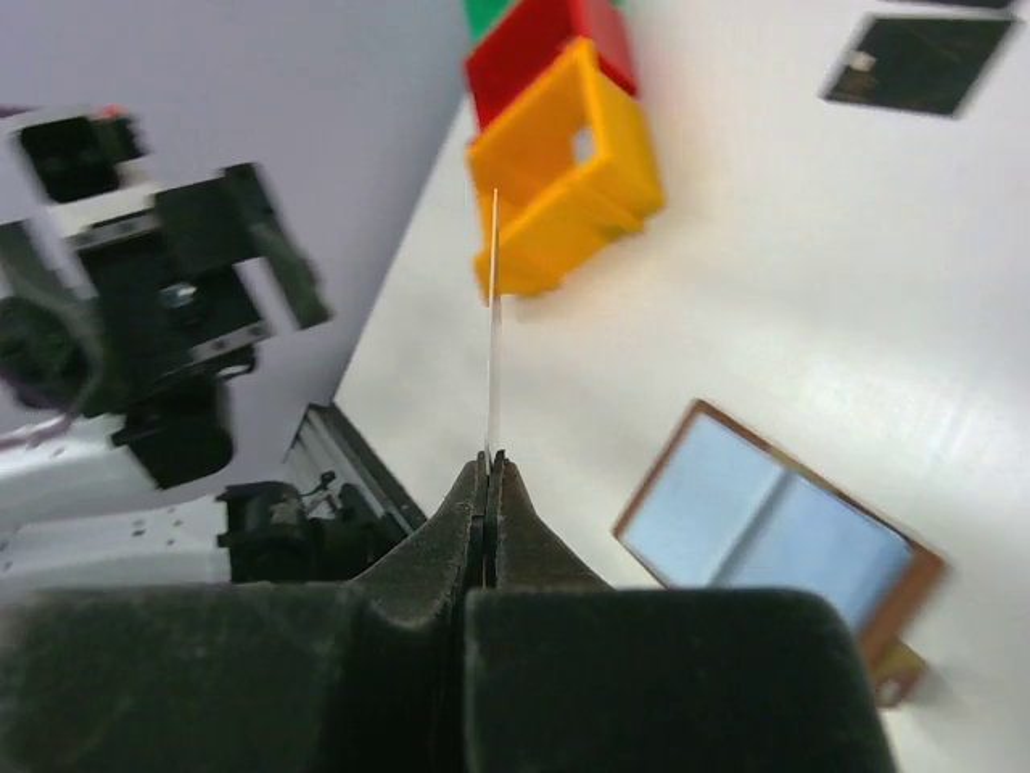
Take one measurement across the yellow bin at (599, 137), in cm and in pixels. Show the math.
Actual span ≈ 13.6 cm
Opposite edges: (498, 118), (598, 248)
Span in pixels = √((598 − 498)² + (248 − 118)²) = 164 px
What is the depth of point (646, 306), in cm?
44.9
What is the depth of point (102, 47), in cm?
61.1
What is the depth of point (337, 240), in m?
0.799
